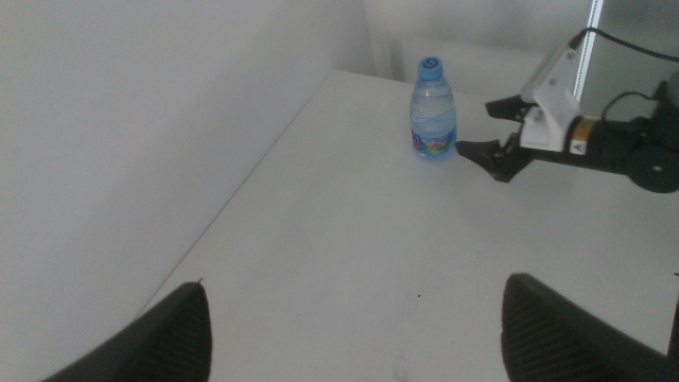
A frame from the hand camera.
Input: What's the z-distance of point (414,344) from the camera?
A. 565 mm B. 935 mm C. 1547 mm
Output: A. 565 mm
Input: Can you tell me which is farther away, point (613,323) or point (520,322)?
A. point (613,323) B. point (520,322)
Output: A. point (613,323)
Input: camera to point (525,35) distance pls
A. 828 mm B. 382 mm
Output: A. 828 mm
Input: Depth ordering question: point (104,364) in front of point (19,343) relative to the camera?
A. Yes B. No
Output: A. Yes
